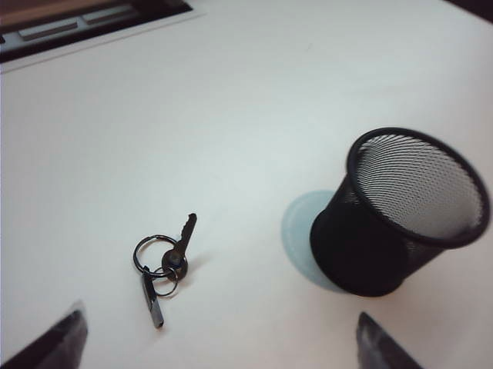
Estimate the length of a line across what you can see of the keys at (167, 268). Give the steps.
Actual span ≈ 3.9 cm
Edge pixels: (134, 263), (186, 272)
Span in the image = √((186 - 134)² + (272 - 263)²) = 53 px
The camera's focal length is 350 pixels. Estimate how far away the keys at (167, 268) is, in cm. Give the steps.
Depth = focal length · actual span / span in the image = 350 · 3.9 / 53 = 25.8 cm
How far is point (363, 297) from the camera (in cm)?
26.7
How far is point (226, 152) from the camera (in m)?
0.332
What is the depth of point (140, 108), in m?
0.349
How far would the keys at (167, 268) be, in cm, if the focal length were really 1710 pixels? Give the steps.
Depth = focal length · actual span / span in the image = 1710 · 3.9 / 53 = 125.8 cm
